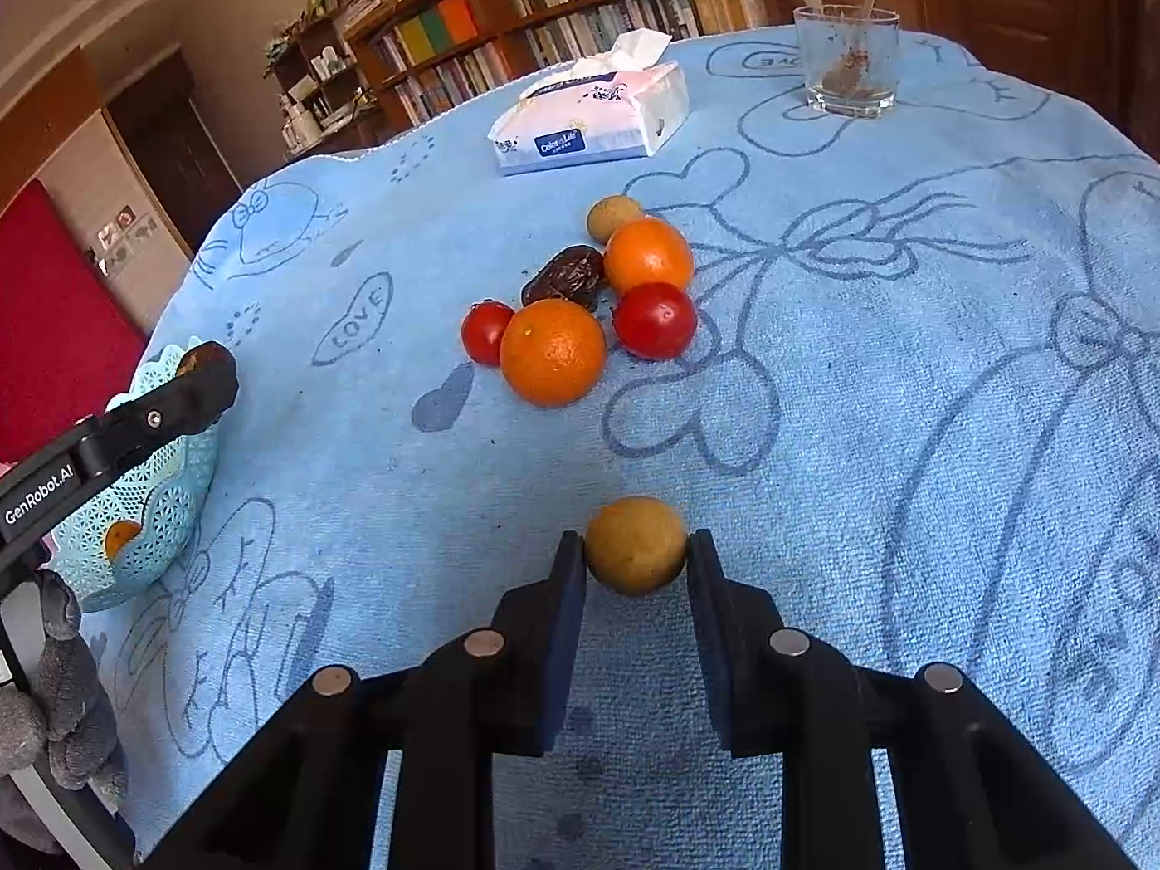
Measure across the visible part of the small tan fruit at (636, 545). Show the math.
Physical span ≈ 2.3 cm
Endpoints: (636, 496), (636, 596)
Apparent span = 596 - 496 = 100 px
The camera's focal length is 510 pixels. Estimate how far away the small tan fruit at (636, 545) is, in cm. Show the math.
Depth = focal length × physical span / apparent span = 510 × 2.3 / 100 = 11.7 cm
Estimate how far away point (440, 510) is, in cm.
17.6
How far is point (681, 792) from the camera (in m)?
0.098
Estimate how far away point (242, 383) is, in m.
0.295
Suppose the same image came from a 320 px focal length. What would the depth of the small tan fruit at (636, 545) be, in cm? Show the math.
Depth = focal length × physical span / apparent span = 320 × 2.3 / 100 = 7.4 cm
